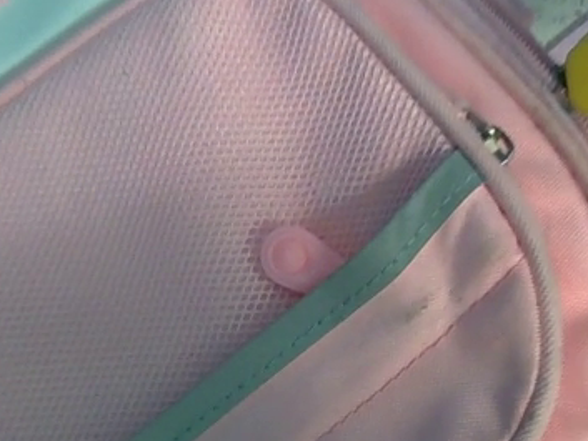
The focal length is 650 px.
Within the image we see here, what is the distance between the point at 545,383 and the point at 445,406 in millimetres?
23

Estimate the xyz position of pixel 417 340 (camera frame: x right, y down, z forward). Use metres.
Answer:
(0.028, 0.027, 0.145)

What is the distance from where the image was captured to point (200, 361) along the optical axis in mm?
154

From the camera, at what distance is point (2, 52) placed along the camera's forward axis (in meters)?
0.182

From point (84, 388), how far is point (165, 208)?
47 millimetres

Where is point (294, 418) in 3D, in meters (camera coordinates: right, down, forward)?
(0.000, 0.044, 0.144)

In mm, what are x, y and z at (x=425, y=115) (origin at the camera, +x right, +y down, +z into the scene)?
(31, -25, 151)

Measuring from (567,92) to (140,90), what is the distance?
106 millimetres

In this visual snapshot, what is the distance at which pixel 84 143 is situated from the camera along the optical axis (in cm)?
16.9

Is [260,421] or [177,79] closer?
[260,421]

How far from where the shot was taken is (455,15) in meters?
0.173

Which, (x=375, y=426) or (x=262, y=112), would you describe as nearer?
(x=375, y=426)

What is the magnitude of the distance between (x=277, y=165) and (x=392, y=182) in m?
0.029

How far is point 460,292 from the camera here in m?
0.145

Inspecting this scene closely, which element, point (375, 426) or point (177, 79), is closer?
point (375, 426)

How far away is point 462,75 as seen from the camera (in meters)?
0.167

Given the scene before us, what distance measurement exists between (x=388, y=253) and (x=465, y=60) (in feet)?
0.194

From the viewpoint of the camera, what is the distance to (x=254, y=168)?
0.162 metres

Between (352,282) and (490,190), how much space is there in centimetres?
3.8

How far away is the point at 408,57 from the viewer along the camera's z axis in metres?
0.156

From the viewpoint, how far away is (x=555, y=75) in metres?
0.159
